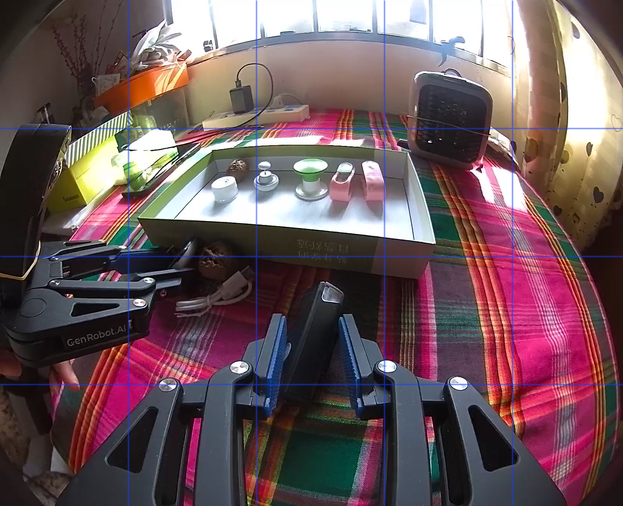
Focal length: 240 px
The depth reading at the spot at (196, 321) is 149 mm.
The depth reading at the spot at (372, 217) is 207 mm.
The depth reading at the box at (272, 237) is 158 mm.
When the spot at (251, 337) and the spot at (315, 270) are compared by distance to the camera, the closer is the spot at (251, 337).
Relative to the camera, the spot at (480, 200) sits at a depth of 229 mm.
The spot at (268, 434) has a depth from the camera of 100 mm.
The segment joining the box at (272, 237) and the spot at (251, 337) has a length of 66 mm.
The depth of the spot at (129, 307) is 89 mm.
